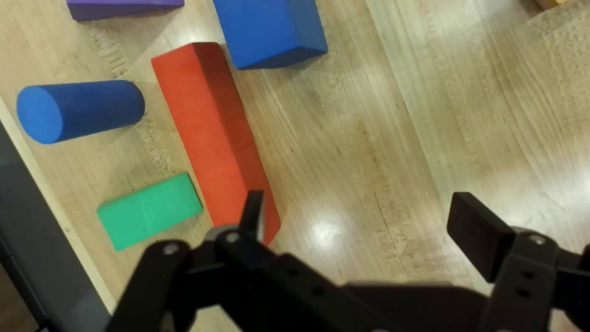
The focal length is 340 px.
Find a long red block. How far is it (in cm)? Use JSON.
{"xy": [208, 133], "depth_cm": 23.7}
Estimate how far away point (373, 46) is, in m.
0.226
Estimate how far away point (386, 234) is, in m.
0.262
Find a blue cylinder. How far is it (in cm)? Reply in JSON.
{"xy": [92, 110], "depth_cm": 23.6}
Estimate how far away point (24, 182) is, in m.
1.615
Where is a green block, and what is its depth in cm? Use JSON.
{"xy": [150, 212], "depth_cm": 27.1}
